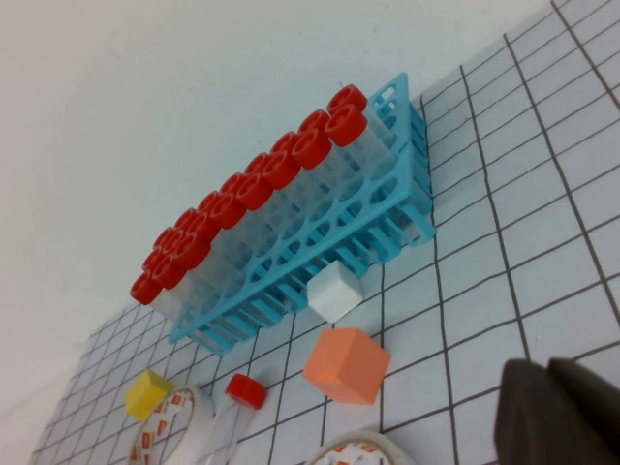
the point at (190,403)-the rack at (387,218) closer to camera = The rack at (387,218)
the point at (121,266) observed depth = 806 mm
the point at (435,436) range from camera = 311 mm
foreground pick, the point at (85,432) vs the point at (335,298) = The point at (335,298)
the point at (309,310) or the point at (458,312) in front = The point at (458,312)
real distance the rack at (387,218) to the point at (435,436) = 162 mm
